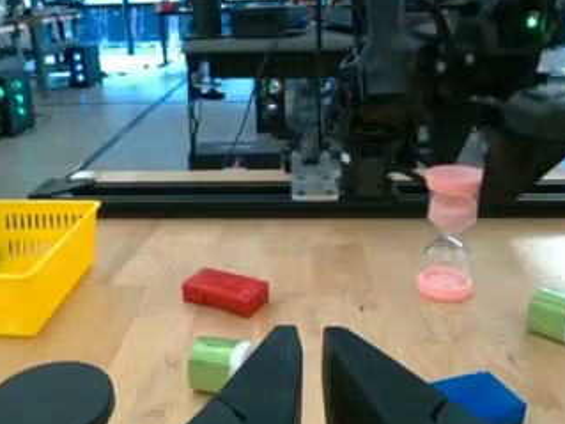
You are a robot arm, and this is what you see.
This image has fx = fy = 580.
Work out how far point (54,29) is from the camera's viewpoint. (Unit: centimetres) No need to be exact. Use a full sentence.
The estimated depth of point (54,29) from the camera is 452 centimetres.
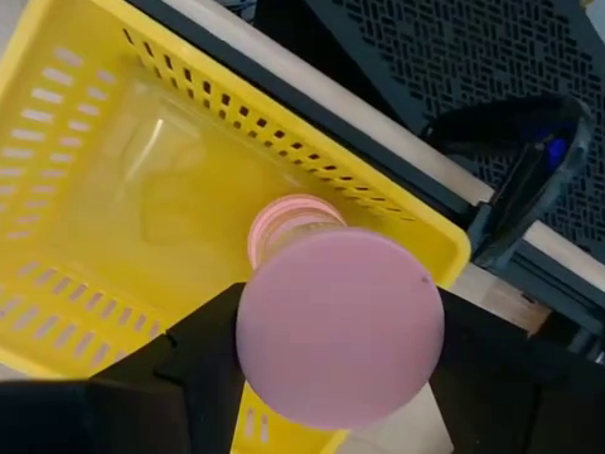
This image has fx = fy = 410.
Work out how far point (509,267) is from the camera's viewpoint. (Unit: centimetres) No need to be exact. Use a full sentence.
The estimated depth of point (509,267) from the camera is 17 centimetres.
